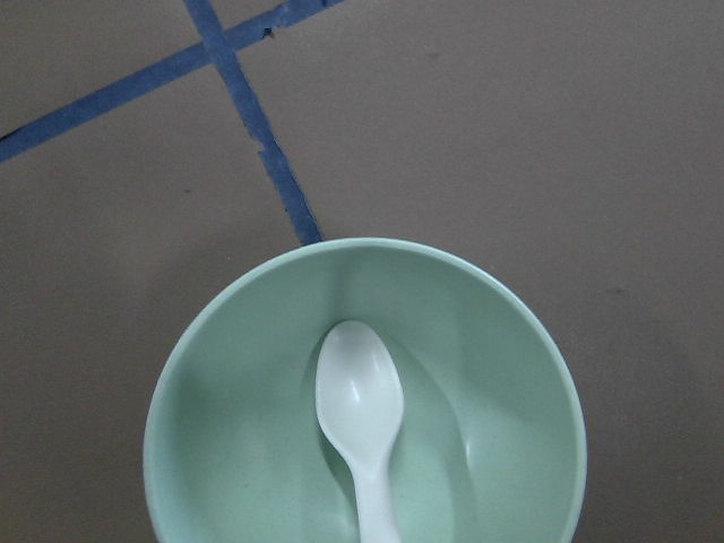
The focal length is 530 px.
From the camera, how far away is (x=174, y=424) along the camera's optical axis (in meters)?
0.165

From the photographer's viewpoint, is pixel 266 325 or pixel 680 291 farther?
pixel 680 291

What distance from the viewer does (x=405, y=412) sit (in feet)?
0.678

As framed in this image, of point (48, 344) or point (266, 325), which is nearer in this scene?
point (266, 325)

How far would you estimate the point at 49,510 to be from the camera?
0.681 feet

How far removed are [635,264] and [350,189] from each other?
0.122 meters

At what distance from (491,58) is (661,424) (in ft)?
0.549

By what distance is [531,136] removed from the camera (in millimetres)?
219

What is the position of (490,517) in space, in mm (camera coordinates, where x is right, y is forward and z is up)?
(46, 189, -87)

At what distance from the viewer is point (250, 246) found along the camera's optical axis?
0.702 feet

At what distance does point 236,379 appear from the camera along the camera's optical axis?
0.187 meters

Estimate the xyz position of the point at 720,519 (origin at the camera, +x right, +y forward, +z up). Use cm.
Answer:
(14.8, 21.6, -10.1)

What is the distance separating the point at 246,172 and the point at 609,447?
0.186 metres

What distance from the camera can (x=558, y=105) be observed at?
8.66 inches

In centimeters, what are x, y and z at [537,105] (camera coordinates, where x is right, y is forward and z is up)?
(7.3, 22.0, 7.1)

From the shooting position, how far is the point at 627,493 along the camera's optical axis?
215 millimetres

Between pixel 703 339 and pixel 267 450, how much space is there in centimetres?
18.3

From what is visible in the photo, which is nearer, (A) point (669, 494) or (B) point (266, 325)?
(B) point (266, 325)

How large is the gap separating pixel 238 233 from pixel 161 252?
0.032 meters

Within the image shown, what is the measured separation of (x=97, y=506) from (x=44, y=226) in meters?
0.114

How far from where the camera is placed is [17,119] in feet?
0.696
